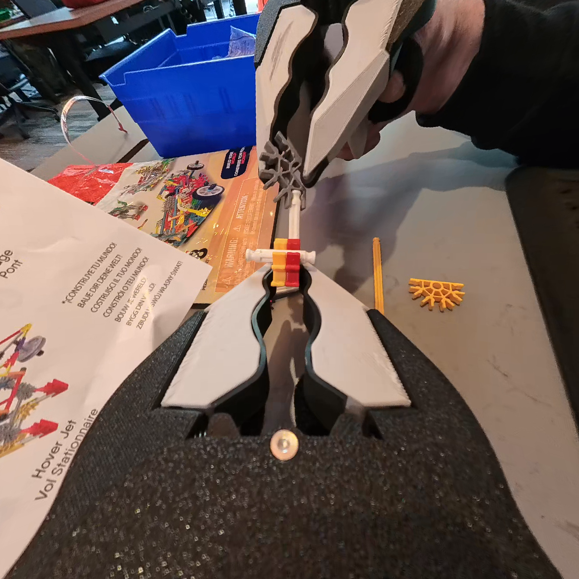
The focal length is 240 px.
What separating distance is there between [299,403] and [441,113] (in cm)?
27.2

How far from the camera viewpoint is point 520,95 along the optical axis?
7.63 inches

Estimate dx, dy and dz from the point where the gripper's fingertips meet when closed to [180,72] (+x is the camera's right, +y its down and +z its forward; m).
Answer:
(-0.121, -0.226, 0.118)

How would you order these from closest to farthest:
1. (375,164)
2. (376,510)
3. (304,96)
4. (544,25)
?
(376,510)
(304,96)
(544,25)
(375,164)

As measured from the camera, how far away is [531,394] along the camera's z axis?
14.7 centimetres

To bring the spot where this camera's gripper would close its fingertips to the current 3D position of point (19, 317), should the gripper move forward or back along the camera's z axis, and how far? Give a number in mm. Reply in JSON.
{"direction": "back", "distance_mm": 85}

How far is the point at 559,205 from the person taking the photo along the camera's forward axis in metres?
0.20

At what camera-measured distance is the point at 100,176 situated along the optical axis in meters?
0.35

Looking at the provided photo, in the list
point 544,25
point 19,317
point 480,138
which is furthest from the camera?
point 480,138

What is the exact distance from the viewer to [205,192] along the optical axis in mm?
292

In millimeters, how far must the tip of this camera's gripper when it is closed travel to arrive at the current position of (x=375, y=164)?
224

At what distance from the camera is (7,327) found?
0.213 feet

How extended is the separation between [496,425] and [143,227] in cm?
34.9

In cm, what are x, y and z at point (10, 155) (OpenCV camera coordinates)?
(-265.9, -127.8, 231.7)

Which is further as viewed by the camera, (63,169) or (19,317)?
(63,169)

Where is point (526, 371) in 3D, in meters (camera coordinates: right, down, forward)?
(0.150, 0.052, 0.154)

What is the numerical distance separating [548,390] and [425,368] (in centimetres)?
14.3

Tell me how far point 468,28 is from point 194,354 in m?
0.28

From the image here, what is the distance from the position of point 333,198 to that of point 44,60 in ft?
13.89

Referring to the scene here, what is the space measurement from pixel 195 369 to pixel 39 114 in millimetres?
4446

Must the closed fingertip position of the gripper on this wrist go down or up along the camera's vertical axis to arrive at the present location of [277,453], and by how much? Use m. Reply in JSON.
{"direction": "down", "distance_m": 0.050}

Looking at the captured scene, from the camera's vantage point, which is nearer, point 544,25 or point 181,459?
point 181,459

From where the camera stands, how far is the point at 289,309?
0.658 feet

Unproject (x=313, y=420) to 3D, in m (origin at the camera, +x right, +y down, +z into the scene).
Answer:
(0.015, 0.083, 0.154)

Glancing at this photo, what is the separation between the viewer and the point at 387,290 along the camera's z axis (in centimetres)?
19.8

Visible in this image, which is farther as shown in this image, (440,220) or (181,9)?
(181,9)

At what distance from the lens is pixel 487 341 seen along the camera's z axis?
167mm
